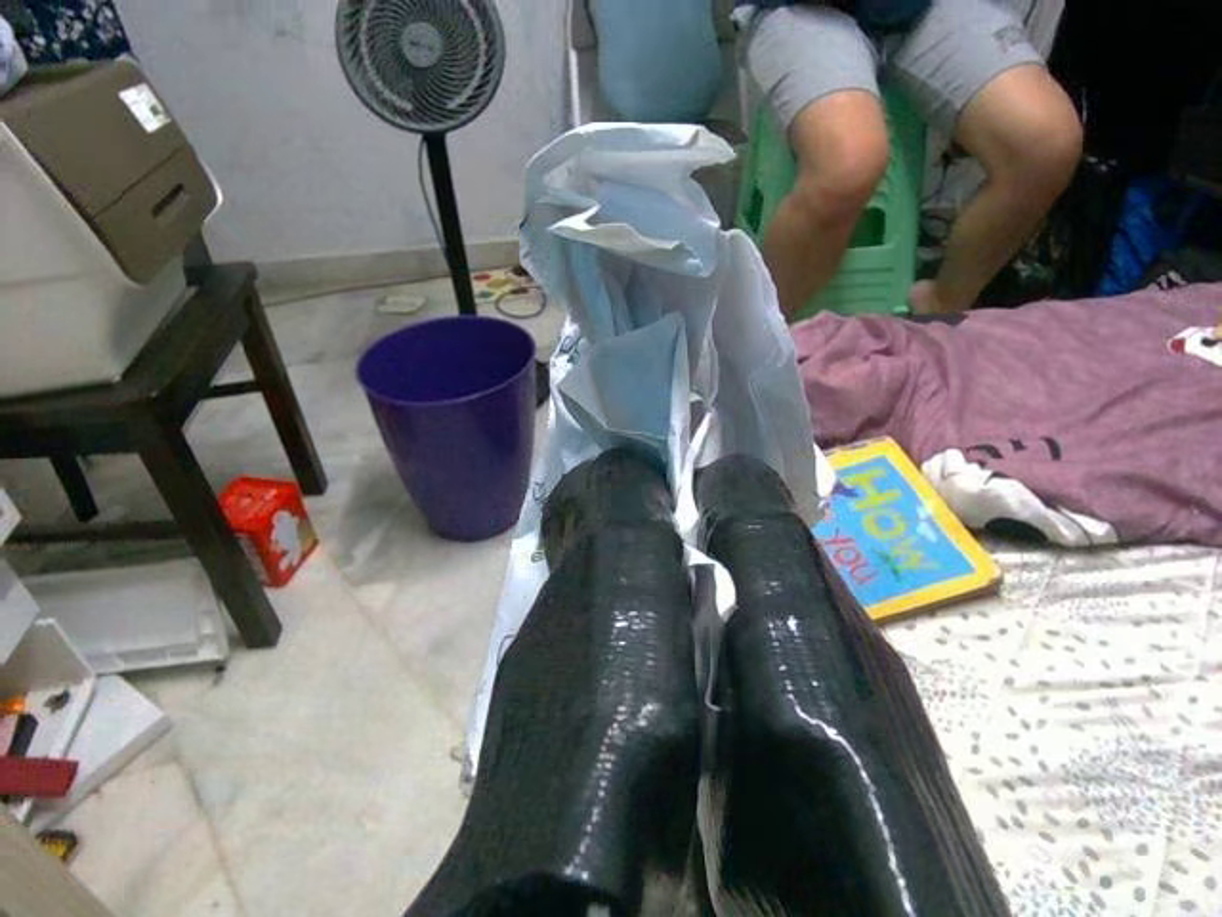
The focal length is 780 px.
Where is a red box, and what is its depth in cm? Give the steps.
Location: (268, 528)
Endpoints: (245, 476), (300, 567)
Span in pixels = sqrt((300 - 245)^2 + (567 - 476)^2) = 106 px
Actual span: about 15.9 cm
Depth = focal length * actual span / span in pixels = 780 * 15.9 / 106 = 117.0 cm
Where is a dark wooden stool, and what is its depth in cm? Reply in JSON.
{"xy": [161, 392], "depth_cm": 86.2}
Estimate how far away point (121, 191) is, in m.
0.816
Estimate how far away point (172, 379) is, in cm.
88.1
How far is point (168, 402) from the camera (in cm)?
87.6
